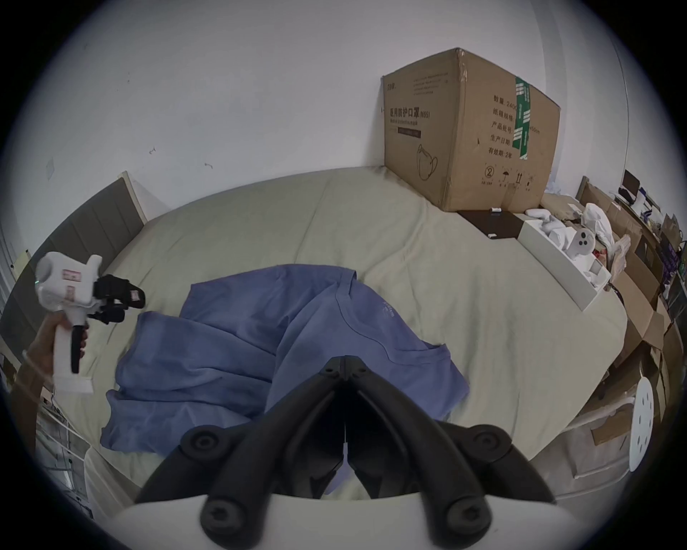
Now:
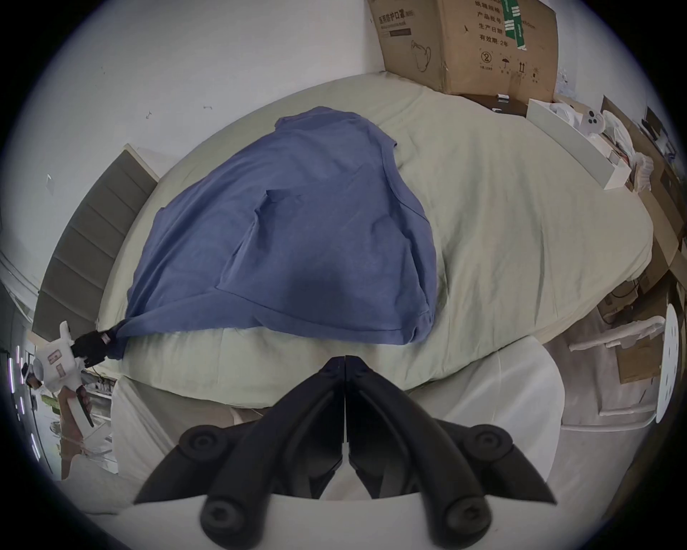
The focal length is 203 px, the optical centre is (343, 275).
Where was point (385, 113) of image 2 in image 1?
[387, 242]
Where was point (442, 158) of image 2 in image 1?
[441, 323]
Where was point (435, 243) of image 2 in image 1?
hidden
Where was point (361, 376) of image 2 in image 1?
on the gripper
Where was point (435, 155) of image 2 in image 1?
[435, 319]
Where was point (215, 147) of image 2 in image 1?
[207, 219]
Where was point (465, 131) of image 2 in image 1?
[464, 277]
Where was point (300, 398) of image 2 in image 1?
on the gripper
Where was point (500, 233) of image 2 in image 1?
[481, 413]
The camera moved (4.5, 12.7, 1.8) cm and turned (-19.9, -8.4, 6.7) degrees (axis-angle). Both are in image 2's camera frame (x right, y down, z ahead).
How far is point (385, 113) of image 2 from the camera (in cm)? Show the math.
Same point in image 1: (387, 242)
Lens distortion: too large to triangulate
Estimated depth ≈ 34.6 cm
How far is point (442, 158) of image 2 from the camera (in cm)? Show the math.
Same point in image 1: (441, 323)
Lens distortion: too large to triangulate
Estimated depth ≈ 23.9 cm
